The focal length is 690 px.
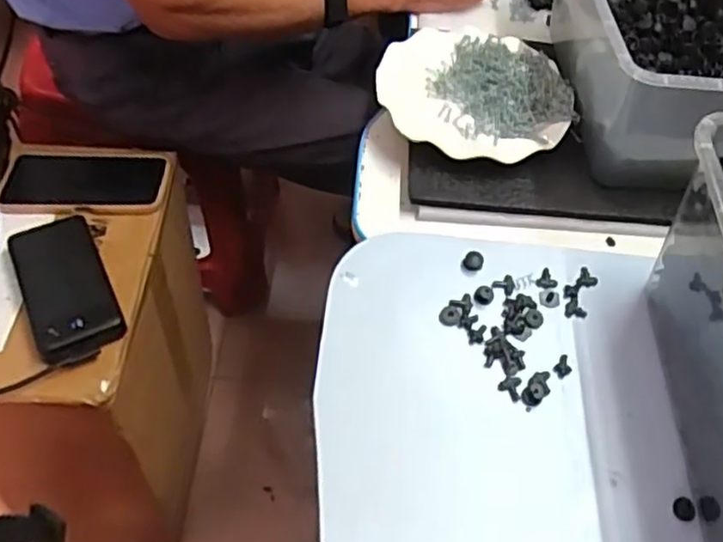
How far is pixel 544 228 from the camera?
1.896 feet

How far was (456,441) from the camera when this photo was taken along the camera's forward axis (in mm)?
409

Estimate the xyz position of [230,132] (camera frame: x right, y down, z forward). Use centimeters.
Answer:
(-15.0, -16.6, 82.9)

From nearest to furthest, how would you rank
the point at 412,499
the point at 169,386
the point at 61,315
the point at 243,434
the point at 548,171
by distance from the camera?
the point at 412,499 → the point at 548,171 → the point at 61,315 → the point at 169,386 → the point at 243,434

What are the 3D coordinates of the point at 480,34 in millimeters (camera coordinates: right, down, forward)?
(121, -242, 668)

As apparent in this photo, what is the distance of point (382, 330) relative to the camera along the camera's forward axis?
44.1 cm

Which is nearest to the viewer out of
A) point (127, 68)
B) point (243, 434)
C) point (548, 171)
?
point (548, 171)

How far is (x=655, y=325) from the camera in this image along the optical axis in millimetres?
444

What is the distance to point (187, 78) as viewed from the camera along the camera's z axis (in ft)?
2.662

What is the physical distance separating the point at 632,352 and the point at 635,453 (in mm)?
65

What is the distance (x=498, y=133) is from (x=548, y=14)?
0.246 metres

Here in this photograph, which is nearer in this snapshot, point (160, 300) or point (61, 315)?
point (61, 315)

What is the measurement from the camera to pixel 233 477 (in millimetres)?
1098

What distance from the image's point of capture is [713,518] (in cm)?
38.3

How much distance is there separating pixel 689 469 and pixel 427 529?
0.157 m

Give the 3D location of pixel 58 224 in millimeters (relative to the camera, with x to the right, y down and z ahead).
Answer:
(-304, -53, 764)

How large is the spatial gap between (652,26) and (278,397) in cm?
78.2

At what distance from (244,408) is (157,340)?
325 mm

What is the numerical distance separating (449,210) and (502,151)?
0.077 meters

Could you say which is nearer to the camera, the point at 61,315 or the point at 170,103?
the point at 61,315

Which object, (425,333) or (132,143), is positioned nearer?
(425,333)

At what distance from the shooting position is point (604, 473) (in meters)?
0.400

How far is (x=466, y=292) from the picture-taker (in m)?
0.452
